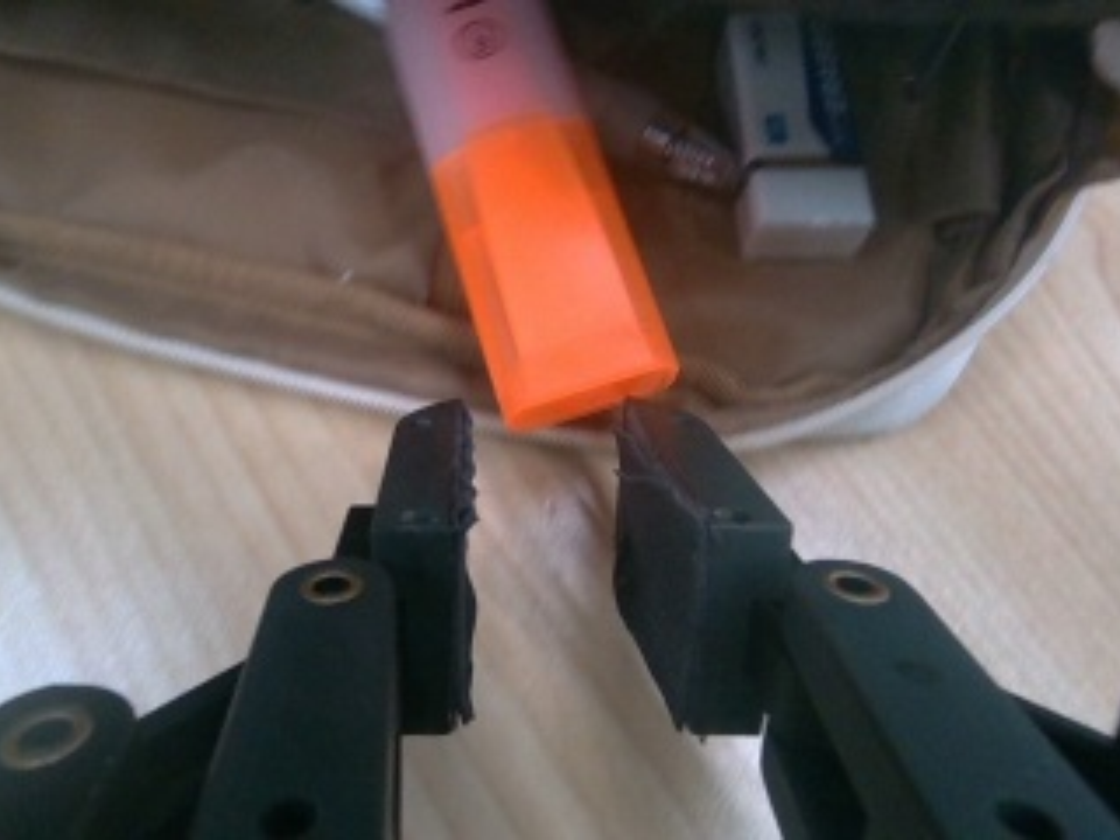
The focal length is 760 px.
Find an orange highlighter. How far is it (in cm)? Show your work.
Pixel: (533, 236)
Edge pixels: (442, 224), (608, 168)
Size in pixels = sqrt((608 - 442)^2 + (224 - 168)^2) = 175 px
Real size: about 2.7 cm
Depth = focal length * real size / size in pixels = 760 * 2.7 / 175 = 11.7 cm
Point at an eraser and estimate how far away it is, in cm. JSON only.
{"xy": [796, 131], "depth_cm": 12.2}
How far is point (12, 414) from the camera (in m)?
0.134
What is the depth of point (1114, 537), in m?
0.114
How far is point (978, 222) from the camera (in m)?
0.118
